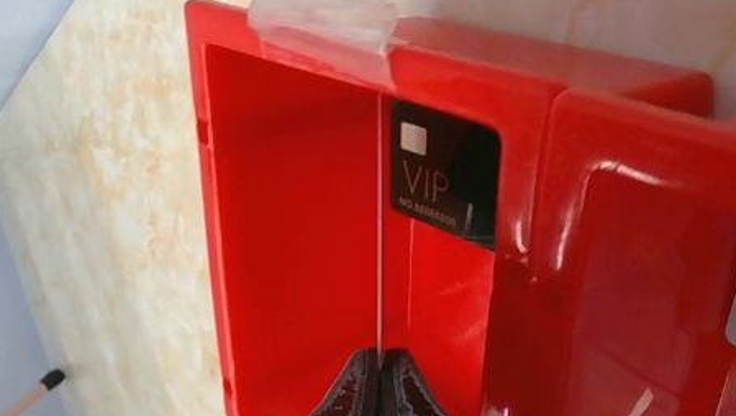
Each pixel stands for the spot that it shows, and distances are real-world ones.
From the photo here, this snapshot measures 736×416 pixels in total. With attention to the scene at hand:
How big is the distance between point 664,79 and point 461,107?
0.186 feet

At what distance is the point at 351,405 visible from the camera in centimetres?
10.4

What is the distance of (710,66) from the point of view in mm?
166

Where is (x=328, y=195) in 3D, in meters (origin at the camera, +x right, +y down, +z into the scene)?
(-0.012, -0.004, 0.228)

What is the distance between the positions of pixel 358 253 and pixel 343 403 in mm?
140

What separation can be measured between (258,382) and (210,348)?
23.3cm

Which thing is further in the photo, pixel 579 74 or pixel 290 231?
pixel 290 231

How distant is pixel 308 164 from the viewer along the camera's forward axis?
22.0cm

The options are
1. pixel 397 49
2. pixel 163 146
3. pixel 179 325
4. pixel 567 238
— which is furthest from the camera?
pixel 179 325

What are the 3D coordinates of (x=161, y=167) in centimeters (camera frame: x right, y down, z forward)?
(-12.6, -2.4, 44.6)

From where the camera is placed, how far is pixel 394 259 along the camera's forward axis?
256 millimetres

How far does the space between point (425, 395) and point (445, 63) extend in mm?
58

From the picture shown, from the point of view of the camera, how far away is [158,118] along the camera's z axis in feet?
1.415

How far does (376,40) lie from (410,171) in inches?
3.51

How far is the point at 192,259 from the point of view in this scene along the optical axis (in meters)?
0.445

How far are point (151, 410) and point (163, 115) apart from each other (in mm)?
302

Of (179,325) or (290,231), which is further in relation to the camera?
(179,325)

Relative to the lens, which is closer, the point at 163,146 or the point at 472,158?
the point at 472,158

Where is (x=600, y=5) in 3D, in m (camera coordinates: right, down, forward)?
(0.061, -0.052, 0.185)

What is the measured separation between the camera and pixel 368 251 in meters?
0.247

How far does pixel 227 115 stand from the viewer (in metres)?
0.201

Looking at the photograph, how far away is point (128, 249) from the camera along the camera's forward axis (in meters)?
0.540

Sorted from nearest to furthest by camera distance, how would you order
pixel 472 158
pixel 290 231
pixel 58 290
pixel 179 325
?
pixel 472 158
pixel 290 231
pixel 179 325
pixel 58 290
